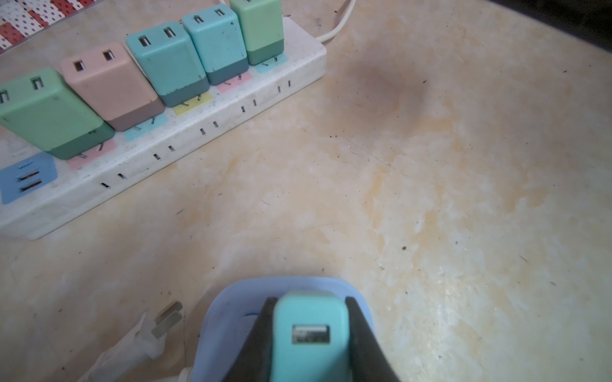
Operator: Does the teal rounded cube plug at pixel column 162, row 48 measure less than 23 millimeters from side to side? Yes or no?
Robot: no
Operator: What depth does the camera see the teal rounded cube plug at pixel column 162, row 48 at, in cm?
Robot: 15.3 centimeters
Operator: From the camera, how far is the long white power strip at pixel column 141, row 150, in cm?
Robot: 17.2 centimeters
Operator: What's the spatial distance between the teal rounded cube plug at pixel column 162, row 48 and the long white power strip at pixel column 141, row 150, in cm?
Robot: 7.4 centimeters
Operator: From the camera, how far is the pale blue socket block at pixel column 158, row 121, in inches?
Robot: 7.1 inches
